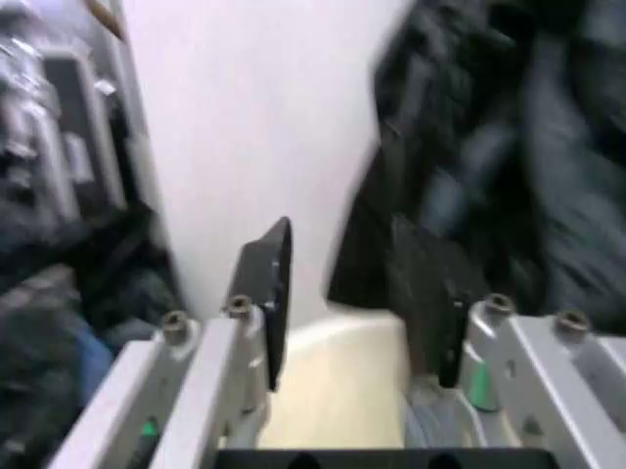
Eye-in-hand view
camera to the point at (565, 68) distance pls 27.8 centimeters
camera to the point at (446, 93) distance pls 34.1 centimeters
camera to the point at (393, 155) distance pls 37.8 centimeters
